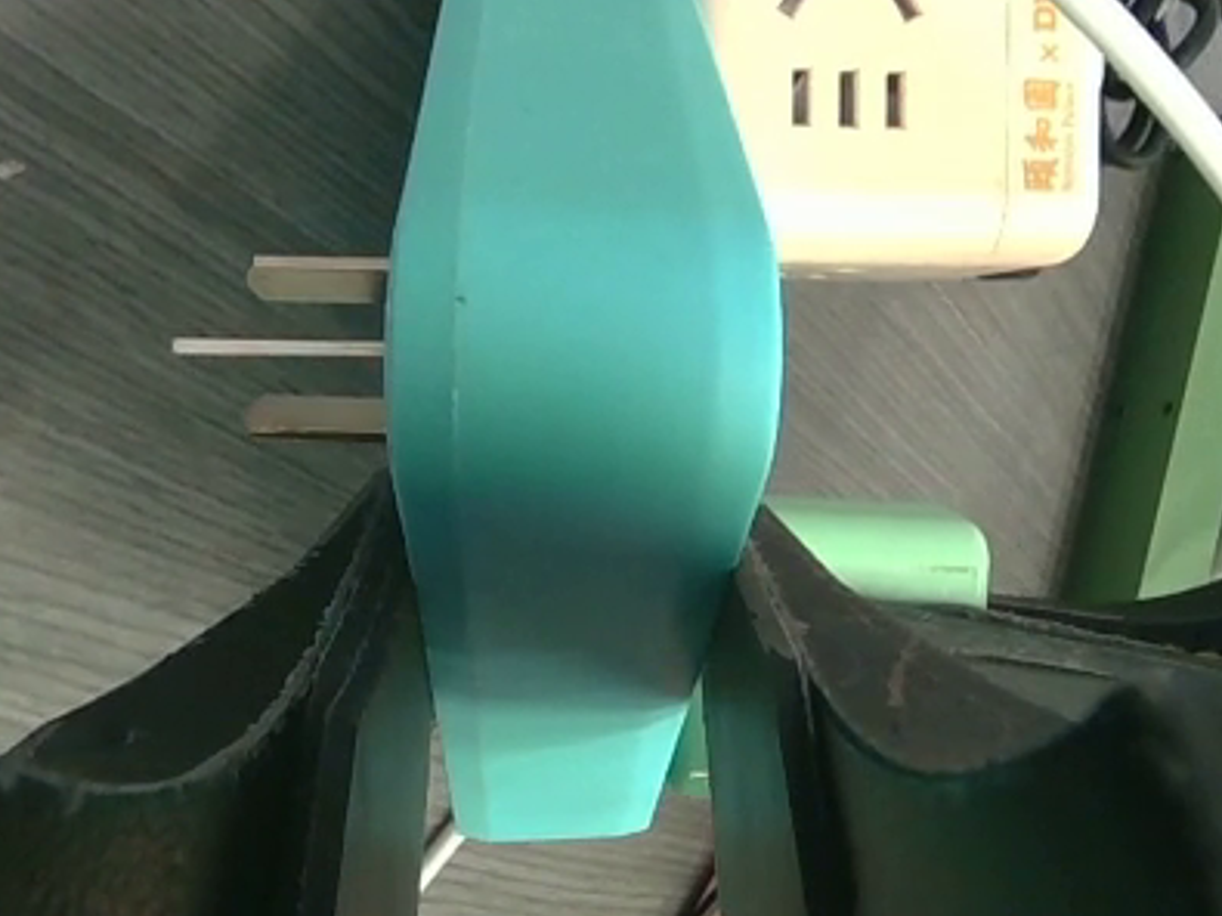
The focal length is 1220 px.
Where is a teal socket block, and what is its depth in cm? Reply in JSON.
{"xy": [586, 301], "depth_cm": 9.3}
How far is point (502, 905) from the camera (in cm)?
24.6
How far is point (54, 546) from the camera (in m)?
0.162
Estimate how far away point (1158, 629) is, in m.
0.203
